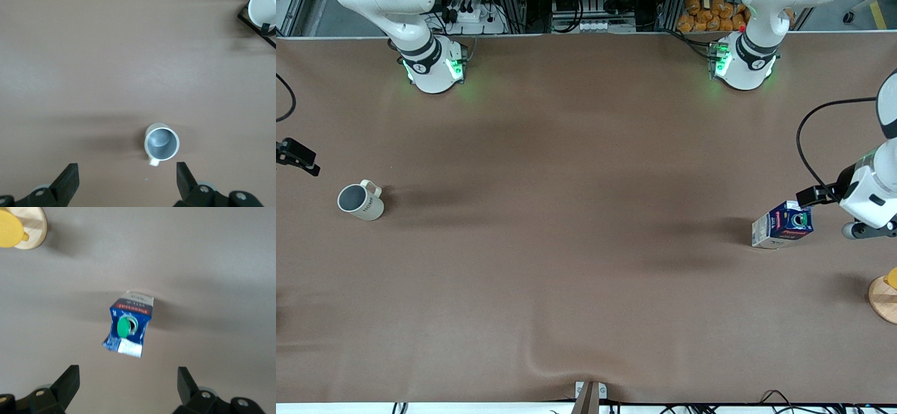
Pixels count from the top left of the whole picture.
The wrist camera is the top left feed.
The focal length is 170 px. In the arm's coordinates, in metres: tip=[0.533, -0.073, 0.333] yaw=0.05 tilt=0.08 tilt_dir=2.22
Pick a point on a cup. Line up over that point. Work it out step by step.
Cup: at (161, 143)
Going straight down, the gripper lands at: (139, 117)
Offset right in the image: about 0.066 m
Offset up in the image: about -0.076 m
Image right, in the arm's axes = (cos(yaw), sin(yaw)) = (cos(0.05), sin(0.05)) = (0.999, 0.050)
Image up, in the arm's axes = (-sin(yaw), cos(yaw)) = (-0.050, 0.999)
Move = offset right * image right + offset up * image up = 0.066 * (0.999, 0.050) + (-0.076) * (-0.050, 0.999) = (0.070, -0.073) m
Target = tip + move = (0.533, -0.073) + (0.070, -0.073) = (0.603, -0.146) m
Distance to move = sqrt(0.070^2 + (-0.073)^2) = 0.101 m
Lined up to begin with (within 0.02 m)? 0.101 >= 0.02, so no
